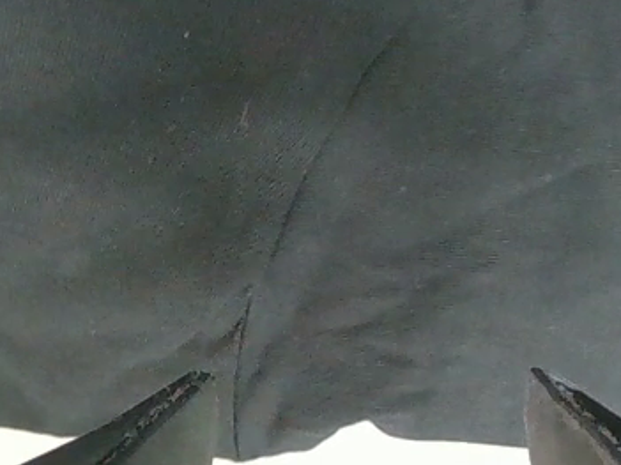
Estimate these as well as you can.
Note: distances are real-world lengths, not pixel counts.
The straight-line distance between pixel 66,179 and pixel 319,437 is 4.2 inches.
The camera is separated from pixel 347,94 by 5.1 inches.
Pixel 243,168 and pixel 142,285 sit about 1.8 inches from each other.
